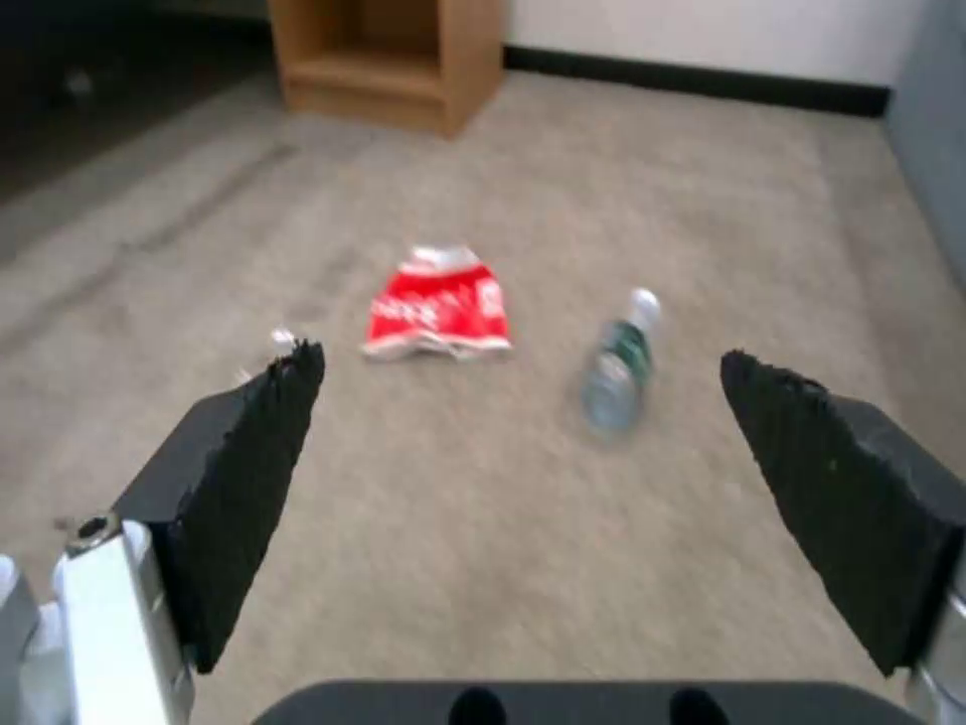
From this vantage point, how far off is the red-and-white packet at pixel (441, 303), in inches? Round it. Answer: 22 inches
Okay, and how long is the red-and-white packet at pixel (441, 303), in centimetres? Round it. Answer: 15 centimetres
